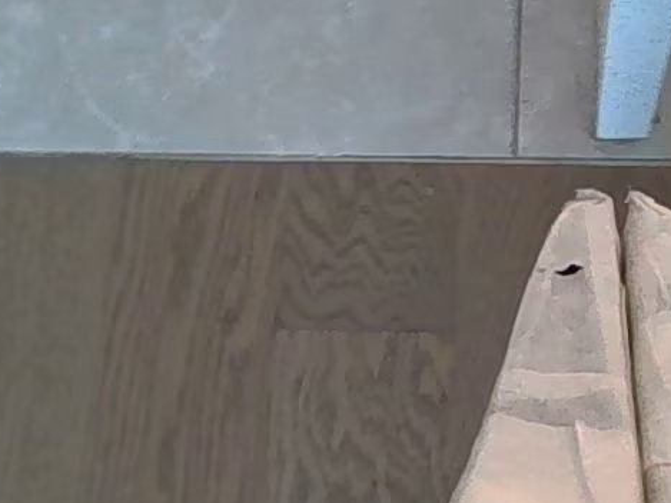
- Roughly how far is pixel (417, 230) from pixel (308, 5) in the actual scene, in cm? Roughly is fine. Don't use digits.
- Twenty-two centimetres.
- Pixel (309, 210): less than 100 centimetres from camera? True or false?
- True.
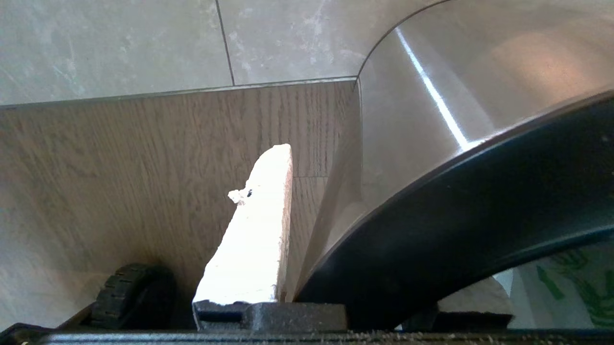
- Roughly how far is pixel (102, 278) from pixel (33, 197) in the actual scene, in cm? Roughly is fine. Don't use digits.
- Twenty-one centimetres.
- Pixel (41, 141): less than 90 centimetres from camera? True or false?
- True.
